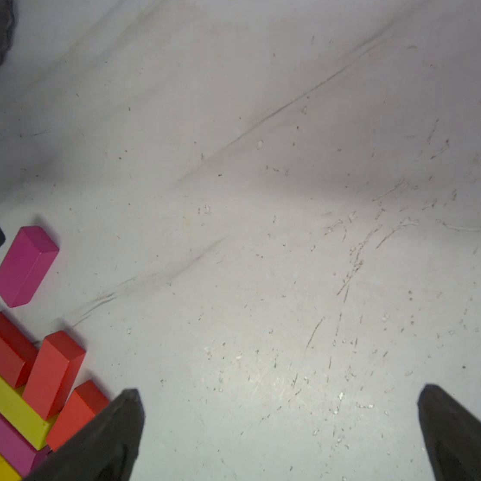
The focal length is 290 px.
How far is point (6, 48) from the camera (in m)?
0.239
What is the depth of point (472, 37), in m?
0.151
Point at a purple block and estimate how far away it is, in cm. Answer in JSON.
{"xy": [2, 434], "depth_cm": 25.2}
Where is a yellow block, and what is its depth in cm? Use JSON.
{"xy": [4, 397], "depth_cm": 24.8}
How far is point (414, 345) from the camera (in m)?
0.169
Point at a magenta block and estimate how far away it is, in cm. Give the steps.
Location: (33, 251)
Endpoints: (4, 301), (44, 231)
Size in pixels = √((44 − 4)² + (301 − 231)²) = 81 px
Actual size ≈ 6.5 cm
Depth = focal length × actual size / size in pixels = 290 × 6.5 / 81 = 23.3 cm
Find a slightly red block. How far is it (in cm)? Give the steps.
Location: (59, 359)
Endpoints: (38, 413), (68, 336)
Size in pixels = √((68 − 38)² + (413 − 336)²) = 83 px
Actual size ≈ 6.4 cm
Depth = focal length × actual size / size in pixels = 290 × 6.4 / 83 = 22.4 cm
